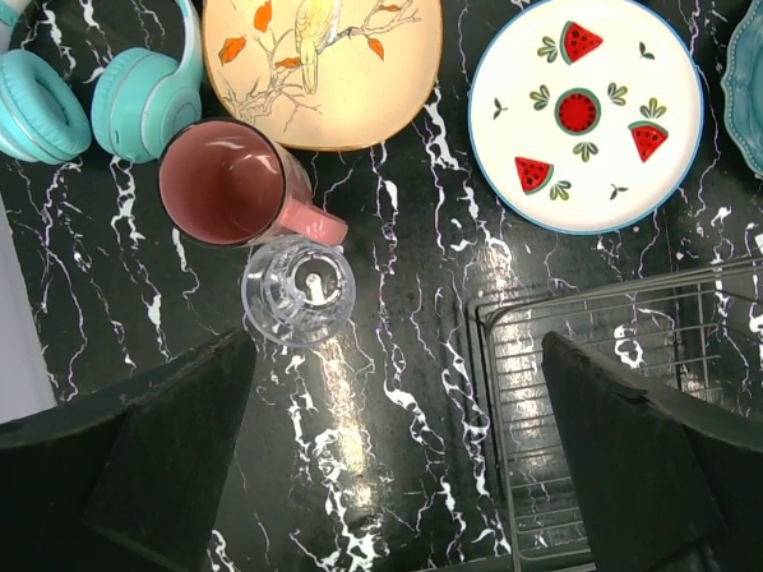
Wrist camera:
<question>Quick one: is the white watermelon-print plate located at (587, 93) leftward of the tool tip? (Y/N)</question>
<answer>N</answer>
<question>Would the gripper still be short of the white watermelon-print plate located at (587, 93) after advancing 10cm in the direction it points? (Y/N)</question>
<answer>Y</answer>
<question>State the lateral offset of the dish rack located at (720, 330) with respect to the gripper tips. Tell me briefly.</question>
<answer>Should be 29.8cm to the right.</answer>
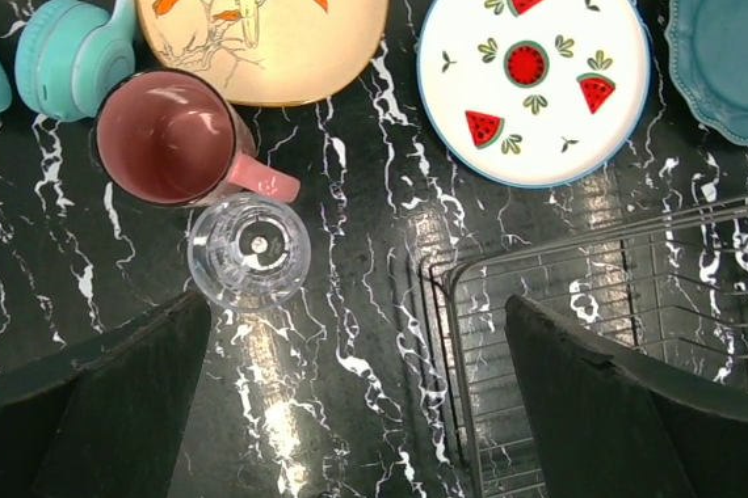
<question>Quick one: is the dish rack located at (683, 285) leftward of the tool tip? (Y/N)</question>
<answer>N</answer>
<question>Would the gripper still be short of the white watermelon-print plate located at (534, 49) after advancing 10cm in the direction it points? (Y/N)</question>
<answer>Y</answer>
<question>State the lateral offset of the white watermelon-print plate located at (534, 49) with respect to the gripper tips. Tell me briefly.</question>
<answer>Should be 14.8cm to the right.</answer>
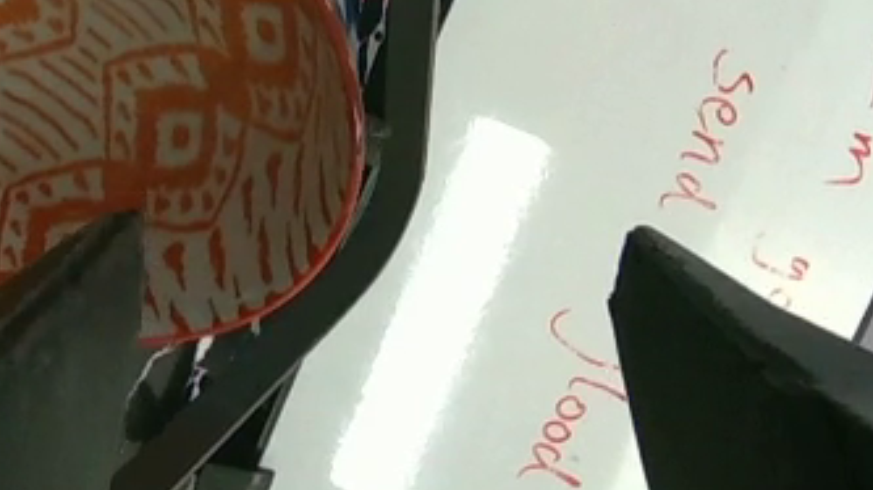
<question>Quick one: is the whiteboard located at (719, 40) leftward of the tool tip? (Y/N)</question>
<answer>N</answer>
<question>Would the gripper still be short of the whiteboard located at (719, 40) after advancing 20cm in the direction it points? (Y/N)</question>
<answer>Y</answer>
